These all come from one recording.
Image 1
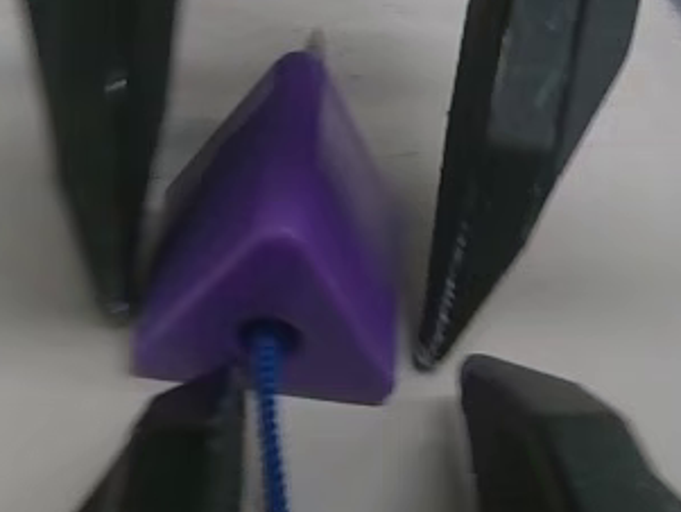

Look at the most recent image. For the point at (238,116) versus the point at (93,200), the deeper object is the point at (238,116).
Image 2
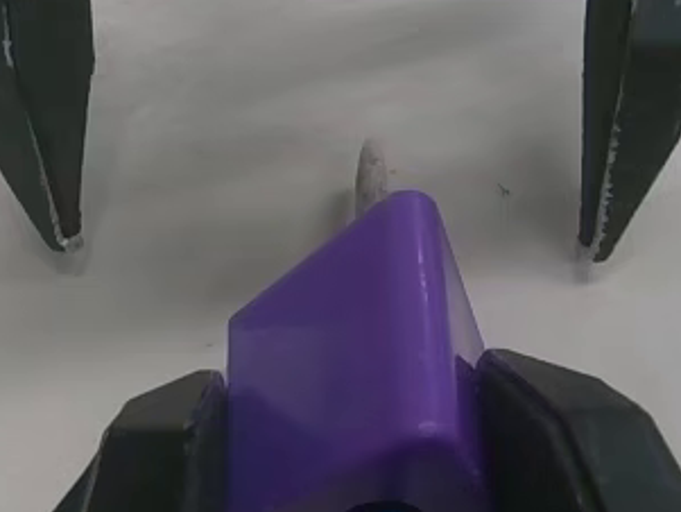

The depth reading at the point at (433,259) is 0.088 m.
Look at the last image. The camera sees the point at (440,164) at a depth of 0.135 m.
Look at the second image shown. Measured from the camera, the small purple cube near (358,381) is 0.083 m away.
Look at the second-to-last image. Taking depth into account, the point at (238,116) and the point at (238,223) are 0.028 m apart.
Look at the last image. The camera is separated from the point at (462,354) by 0.089 m.
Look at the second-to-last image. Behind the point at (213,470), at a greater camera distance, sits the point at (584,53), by 0.023 m.
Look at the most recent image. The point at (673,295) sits 0.117 m from the camera.
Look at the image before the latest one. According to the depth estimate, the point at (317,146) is 0.104 m from the camera.
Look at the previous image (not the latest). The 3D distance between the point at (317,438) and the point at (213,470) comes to 0.032 m.
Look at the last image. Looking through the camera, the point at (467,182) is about 0.132 m away.
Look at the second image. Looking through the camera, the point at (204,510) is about 0.075 m away.
